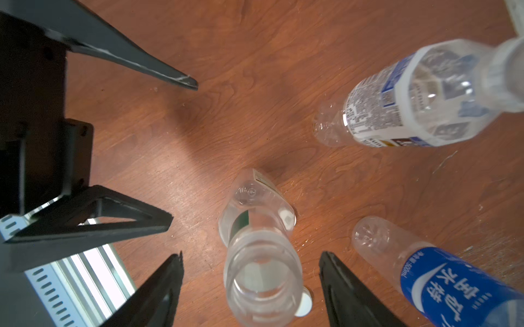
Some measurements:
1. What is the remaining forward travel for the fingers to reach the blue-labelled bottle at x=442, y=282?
The blue-labelled bottle at x=442, y=282 lies ahead of the gripper tips, along the gripper axis, by 40 mm.
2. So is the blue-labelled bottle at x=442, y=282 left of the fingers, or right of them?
Relative to my fingers, the blue-labelled bottle at x=442, y=282 is on my right.
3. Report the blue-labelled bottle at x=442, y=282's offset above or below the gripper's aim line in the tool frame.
To line the gripper up with the blue-labelled bottle at x=442, y=282 in its own frame, it must move 77 mm down.
